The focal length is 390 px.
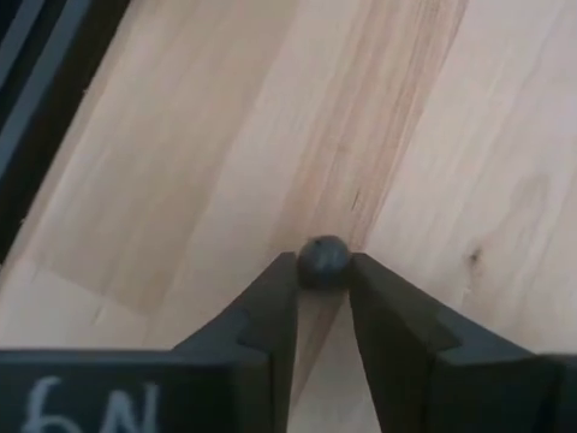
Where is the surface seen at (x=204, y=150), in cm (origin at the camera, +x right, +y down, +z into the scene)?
(-2.3, -1.8, 11.1)

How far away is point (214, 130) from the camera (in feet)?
0.364

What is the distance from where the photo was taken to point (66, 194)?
11.1 cm

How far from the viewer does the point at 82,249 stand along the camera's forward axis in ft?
0.361

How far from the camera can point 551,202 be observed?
0.351 ft

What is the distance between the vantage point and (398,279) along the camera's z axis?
0.088 m

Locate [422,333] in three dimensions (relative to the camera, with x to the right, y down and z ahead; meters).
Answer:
(0.023, 0.020, 0.066)

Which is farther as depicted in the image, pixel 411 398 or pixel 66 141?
pixel 66 141

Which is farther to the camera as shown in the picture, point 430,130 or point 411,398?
point 430,130

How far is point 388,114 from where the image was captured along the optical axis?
0.110m

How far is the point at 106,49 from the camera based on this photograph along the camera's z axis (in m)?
0.113

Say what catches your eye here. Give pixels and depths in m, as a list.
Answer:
- small dark round fruit (325,261): 0.103 m

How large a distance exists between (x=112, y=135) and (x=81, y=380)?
90 mm

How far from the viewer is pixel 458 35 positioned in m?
0.110

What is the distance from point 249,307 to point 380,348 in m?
0.033

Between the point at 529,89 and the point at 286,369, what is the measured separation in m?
0.099

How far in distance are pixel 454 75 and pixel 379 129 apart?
0.026 m
